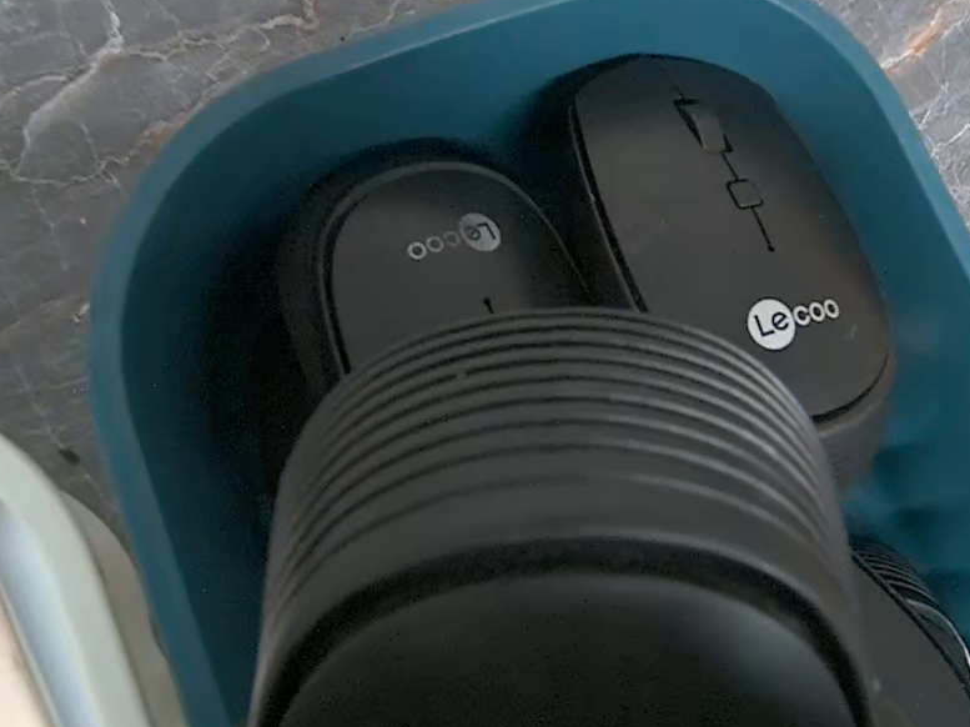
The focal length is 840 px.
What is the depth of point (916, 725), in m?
0.149
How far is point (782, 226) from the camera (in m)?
0.169
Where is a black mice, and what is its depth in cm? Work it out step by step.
Pixel: (708, 226)
Edge pixels: (570, 108), (893, 356)
Size in the image = √((893 − 570)² + (356 − 108)²) = 407 px
True size ≈ 8.0 cm
Distance = focal length × true size ÷ size in the image = 840 × 8.0 ÷ 407 = 16.5 cm
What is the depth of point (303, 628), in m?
0.070
